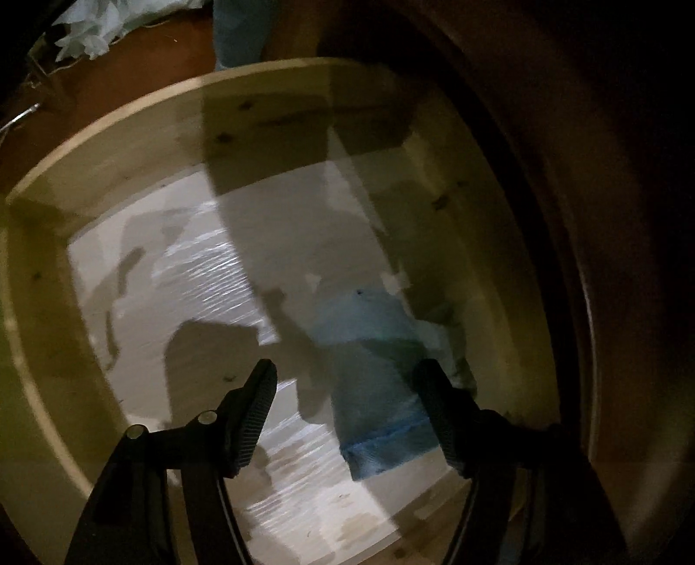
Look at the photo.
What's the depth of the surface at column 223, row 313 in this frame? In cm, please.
14.4 cm

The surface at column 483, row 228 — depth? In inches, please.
7.2 in

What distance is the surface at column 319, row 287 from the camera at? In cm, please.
16.7 cm

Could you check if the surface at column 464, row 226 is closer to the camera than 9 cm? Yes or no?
no

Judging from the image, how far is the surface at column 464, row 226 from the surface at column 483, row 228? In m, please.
0.020 m

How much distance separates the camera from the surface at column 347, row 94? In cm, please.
14.7 cm

